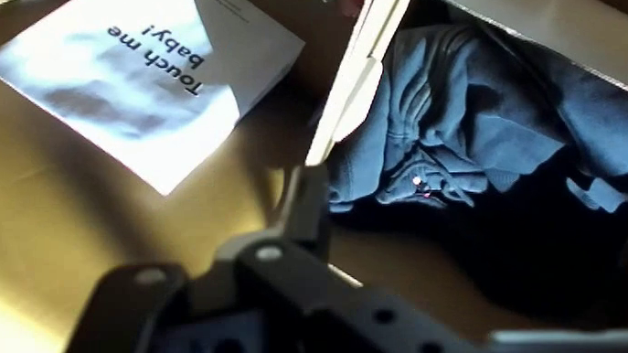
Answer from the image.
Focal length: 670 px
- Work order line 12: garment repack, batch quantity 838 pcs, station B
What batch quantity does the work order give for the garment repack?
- 838 pcs
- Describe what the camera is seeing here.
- A dark gripper reaches over an open box with bluish-grey fabric inside, next to a white printed sheet or packet on a yellowish-brown surface.
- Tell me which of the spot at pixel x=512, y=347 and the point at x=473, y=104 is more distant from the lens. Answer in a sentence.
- The point at x=473, y=104, it's more distant.
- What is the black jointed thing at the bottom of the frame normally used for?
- It's a gripper, used for grasping and moving objects.
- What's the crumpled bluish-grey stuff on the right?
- It's folded or bunched-up fabric, probably a piece of clothing.
